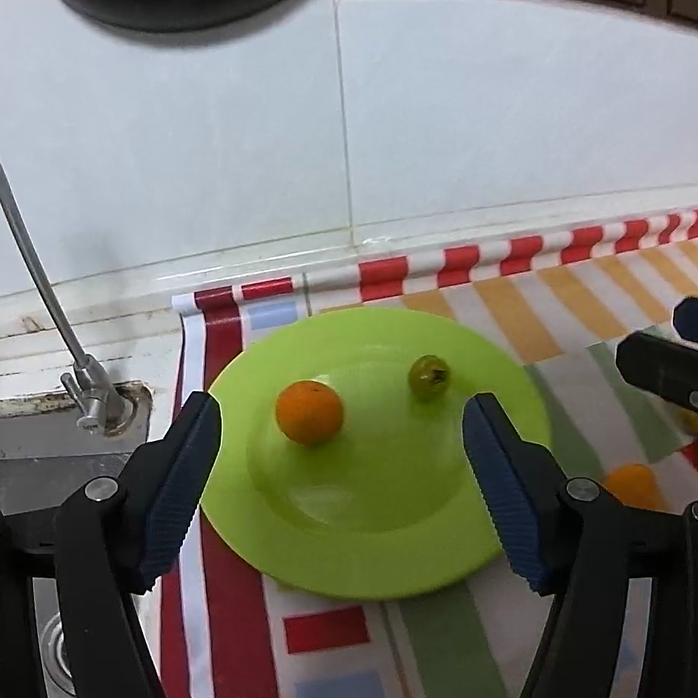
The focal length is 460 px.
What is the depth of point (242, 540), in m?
0.205
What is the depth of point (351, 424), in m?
0.281
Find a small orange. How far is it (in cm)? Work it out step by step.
Position in the image: (307, 410)
Opposite edges: (275, 413), (343, 413)
Span in the image = 343 - 275 = 68 px
Real span ~ 4.0 cm
Depth = focal length * real span / span in the image = 460 * 4.0 / 68 = 27.1 cm
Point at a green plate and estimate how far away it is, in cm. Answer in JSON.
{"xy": [373, 513], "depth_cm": 22.9}
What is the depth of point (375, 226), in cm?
38.0
